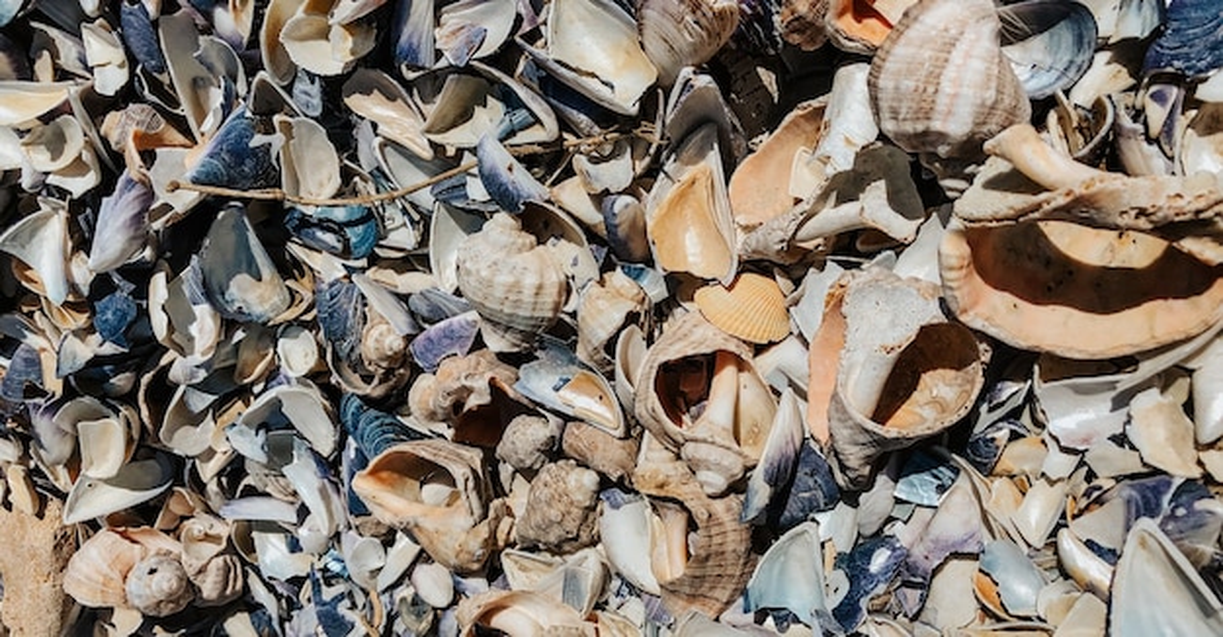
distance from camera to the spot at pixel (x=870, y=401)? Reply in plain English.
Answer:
Around 16.9 in.
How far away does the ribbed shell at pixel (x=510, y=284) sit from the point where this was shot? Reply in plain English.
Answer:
About 19.2 in.
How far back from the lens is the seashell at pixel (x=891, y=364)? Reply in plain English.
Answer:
16.7 in, roughly.
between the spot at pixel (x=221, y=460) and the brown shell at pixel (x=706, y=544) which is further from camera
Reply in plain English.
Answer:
The spot at pixel (x=221, y=460), I'd say.
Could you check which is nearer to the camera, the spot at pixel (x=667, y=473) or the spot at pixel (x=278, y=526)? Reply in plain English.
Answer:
The spot at pixel (x=667, y=473) is the nearer one.
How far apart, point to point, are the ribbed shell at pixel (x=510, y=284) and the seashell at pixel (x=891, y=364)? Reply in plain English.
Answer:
~4.8 in
